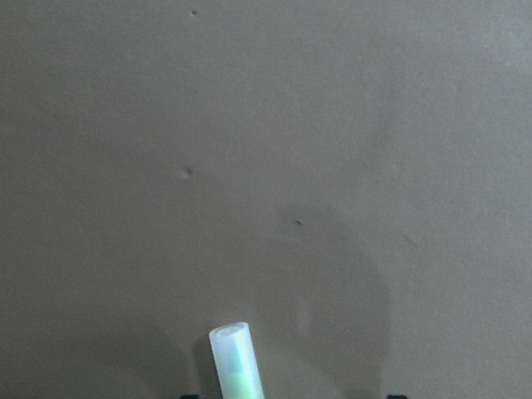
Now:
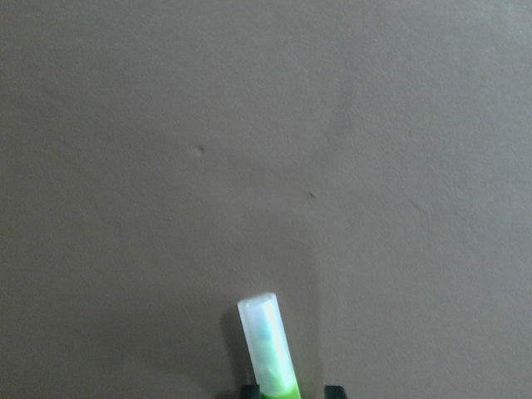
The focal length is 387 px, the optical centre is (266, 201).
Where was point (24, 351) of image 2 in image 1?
[5, 363]
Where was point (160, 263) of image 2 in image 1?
[141, 283]
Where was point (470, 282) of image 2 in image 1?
[460, 319]
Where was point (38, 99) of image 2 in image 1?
[31, 115]
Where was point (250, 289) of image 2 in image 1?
[231, 315]
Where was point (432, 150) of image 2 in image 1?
[425, 181]
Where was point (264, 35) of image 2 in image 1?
[256, 58]
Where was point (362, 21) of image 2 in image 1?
[356, 46]
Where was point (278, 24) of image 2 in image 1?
[270, 47]
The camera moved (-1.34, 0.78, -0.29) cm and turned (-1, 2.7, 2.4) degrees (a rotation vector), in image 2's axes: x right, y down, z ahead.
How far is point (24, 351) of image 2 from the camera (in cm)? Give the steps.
Match in image 1: (5, 363)
Lens distortion: small
Corrected for the turn = (5, 363) rotated by (1, -2.7, -2.4) degrees = (-13, 372)
Parallax in x = -13 − 24 = -37 px
Pixels from centre = -13 − 266 = -279 px
Depth = (focal length × move right − pixels from centre × move ahead) ÷ parallax = (387 × (-1.34) − (-279) × (-0.29)) ÷ (-37) = (-518.58 − 80.91) ÷ (-37) = -599.49 ÷ (-37) = 16.2 cm
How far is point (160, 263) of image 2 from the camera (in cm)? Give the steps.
Match in image 1: (141, 283)
Lens distortion: small
Corrected for the turn = (141, 283) rotated by (1, -2.7, -2.4) degrees = (125, 283)
Parallax in x = 125 − 160 = -35 px
Pixels from centre = 125 − 266 = -141 px
Depth = (focal length × move right − pixels from centre × move ahead) ÷ parallax = (387 × (-1.34) − (-141) × (-0.29)) ÷ (-35) = (-518.58 − 40.89) ÷ (-35) = -559.47 ÷ (-35) = 16.0 cm
